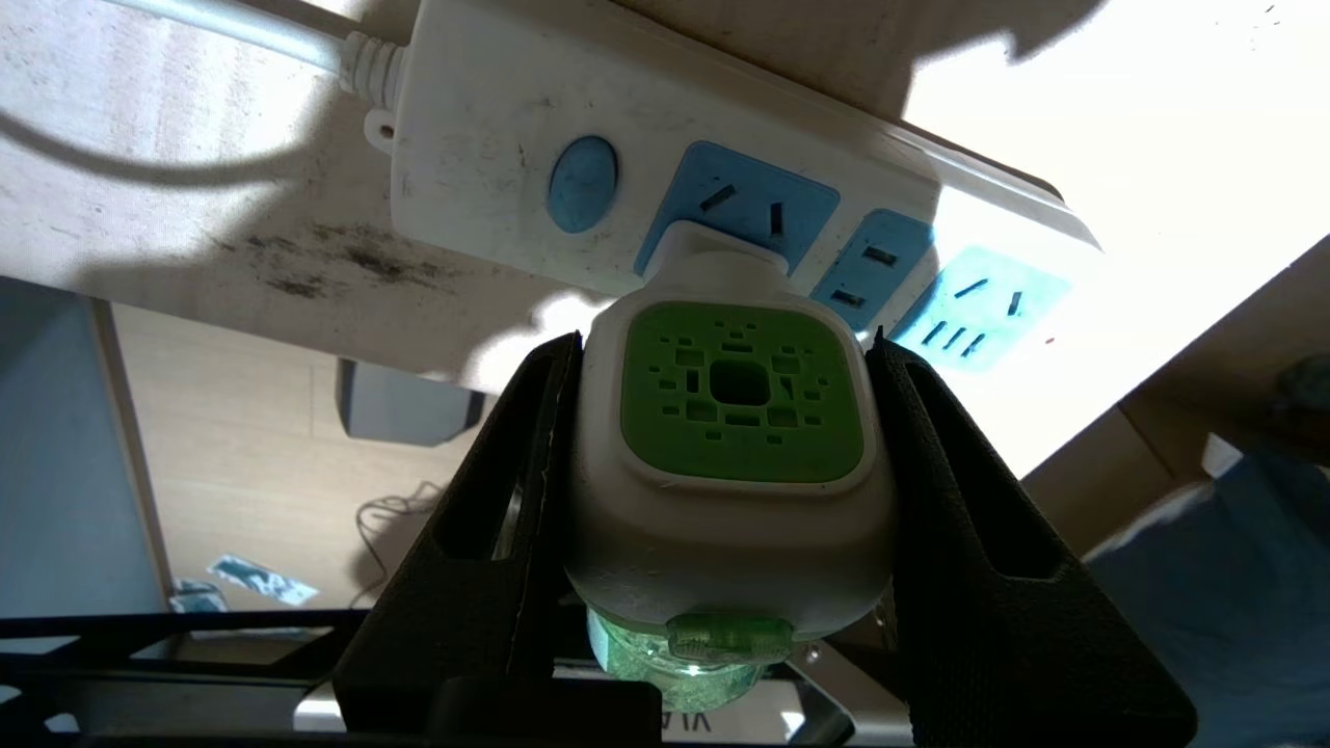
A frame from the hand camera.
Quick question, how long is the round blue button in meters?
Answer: 0.021
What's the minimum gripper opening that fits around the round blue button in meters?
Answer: 0.014
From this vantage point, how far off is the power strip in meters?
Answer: 0.130
